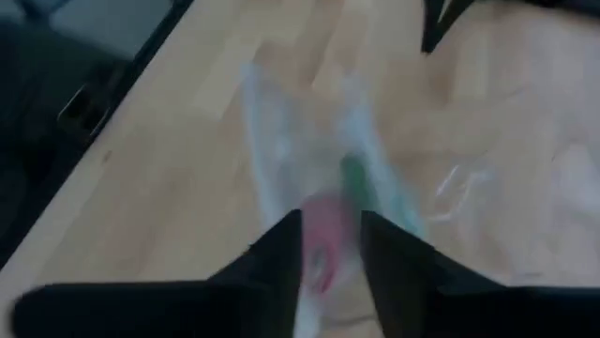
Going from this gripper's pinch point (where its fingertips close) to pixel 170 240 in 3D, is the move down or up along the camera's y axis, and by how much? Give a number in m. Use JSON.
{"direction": "down", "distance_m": 0.048}

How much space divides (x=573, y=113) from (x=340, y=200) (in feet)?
1.085

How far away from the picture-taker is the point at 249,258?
0.068 metres

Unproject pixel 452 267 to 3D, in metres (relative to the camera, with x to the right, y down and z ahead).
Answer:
(0.033, 0.021, 0.066)

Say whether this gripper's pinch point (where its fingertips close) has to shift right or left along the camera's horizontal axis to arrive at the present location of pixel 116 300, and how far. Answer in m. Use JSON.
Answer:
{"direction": "left", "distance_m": 0.032}

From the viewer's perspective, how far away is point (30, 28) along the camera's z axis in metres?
0.382

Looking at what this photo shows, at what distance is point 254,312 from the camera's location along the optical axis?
4.0cm

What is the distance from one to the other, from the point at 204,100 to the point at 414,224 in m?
0.272

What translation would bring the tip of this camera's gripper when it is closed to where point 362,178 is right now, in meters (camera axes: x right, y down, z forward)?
(0.054, -0.010, 0.220)

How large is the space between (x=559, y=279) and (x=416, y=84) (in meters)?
0.260

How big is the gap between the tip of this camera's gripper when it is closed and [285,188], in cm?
21.2

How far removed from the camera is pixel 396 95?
1.239 feet

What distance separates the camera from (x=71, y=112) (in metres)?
0.333

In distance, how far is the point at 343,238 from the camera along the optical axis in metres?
0.301

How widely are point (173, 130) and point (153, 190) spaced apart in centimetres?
7.2

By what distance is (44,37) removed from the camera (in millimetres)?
377

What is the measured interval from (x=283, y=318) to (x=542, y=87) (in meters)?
0.485

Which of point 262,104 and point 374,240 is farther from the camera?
point 262,104

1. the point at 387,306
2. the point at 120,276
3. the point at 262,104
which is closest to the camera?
the point at 387,306

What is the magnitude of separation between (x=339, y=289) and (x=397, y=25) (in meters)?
0.361

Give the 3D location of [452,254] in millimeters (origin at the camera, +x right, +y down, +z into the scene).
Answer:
(149, 84, 301)

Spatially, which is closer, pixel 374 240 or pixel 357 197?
pixel 374 240

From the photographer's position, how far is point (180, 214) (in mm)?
300

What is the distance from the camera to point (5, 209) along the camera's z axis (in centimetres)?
28.8

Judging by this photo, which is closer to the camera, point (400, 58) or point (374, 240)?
point (374, 240)

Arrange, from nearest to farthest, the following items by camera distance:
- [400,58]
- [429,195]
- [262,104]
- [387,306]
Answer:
1. [387,306]
2. [429,195]
3. [262,104]
4. [400,58]

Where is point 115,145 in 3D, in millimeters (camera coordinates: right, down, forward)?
(-202, -28, 326)
